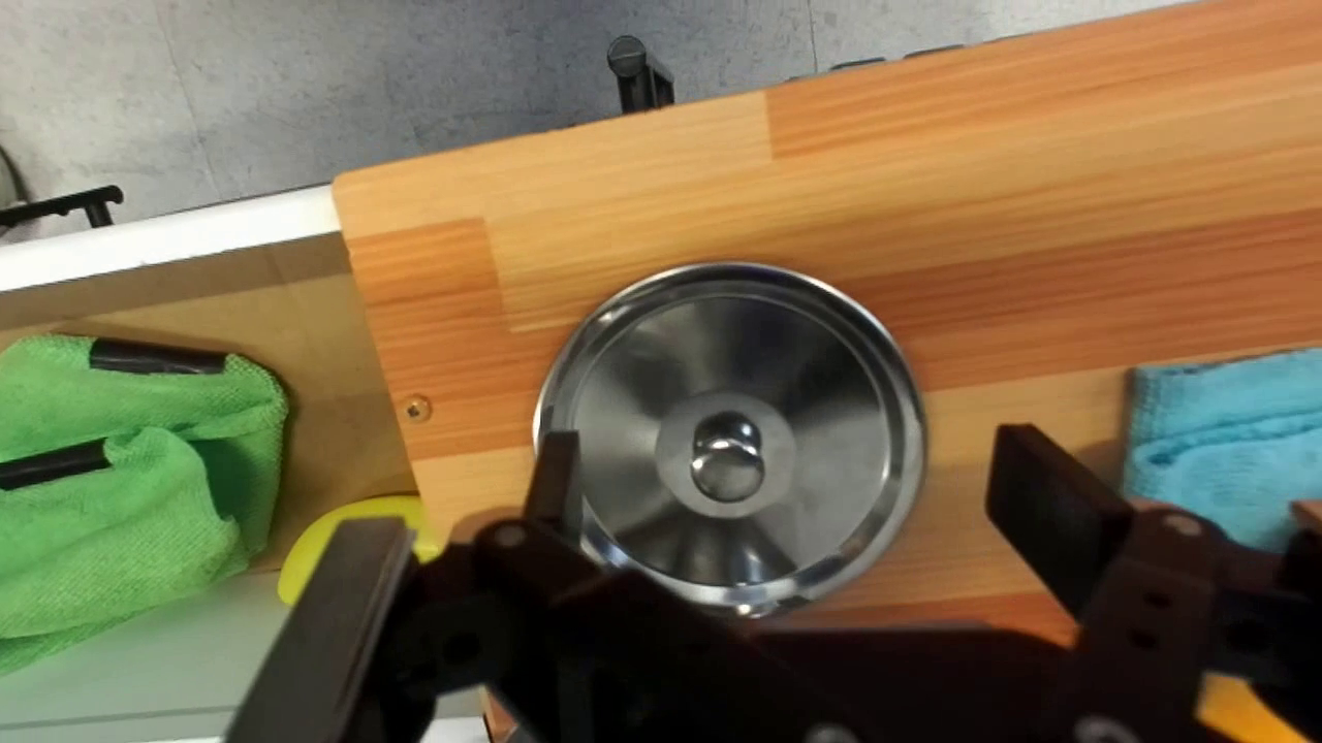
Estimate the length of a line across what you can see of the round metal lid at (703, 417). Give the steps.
True size: about 9.7 cm
Edge pixels: (561, 353), (908, 510)
Size in pixels = sqrt((908 - 561)^2 + (510 - 353)^2) = 381 px
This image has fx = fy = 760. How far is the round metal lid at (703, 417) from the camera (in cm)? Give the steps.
Distance from the camera = focal length * true size / size in pixels = 760 * 9.7 / 381 = 19.3 cm
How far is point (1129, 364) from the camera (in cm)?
18.0
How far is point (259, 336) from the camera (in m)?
0.293
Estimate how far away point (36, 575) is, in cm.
27.7
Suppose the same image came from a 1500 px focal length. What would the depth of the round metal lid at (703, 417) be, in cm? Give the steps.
Distance from the camera = focal length * true size / size in pixels = 1500 * 9.7 / 381 = 38.2 cm
